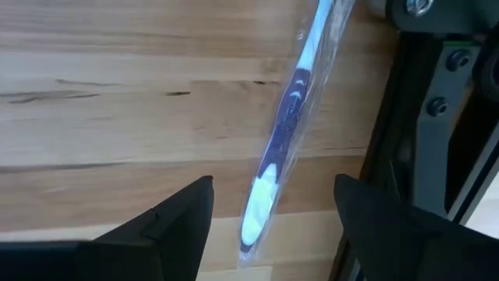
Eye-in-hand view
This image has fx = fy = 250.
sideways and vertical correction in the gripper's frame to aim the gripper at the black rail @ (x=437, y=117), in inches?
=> right 2.8 in, then up 1.0 in
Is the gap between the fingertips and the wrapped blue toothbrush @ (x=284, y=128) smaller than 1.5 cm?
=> no
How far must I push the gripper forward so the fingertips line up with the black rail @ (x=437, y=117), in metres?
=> 0.012 m
